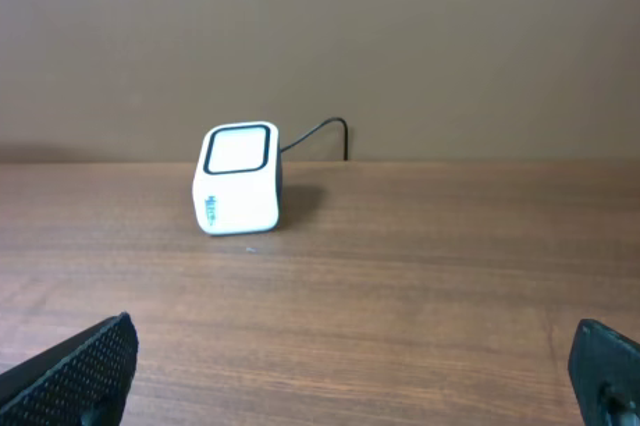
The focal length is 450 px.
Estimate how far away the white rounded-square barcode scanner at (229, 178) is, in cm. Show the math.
Physical span ≈ 9.3 cm
Edges: (194, 181), (281, 175)
Span in pixels = √((281 − 194)² + (181 − 175)²) = 87 px
Depth = focal length × physical span ÷ span in pixels = 450 × 9.3 ÷ 87 = 48.1 cm
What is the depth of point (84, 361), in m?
0.077
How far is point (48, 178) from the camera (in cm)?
68.3
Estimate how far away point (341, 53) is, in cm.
58.5
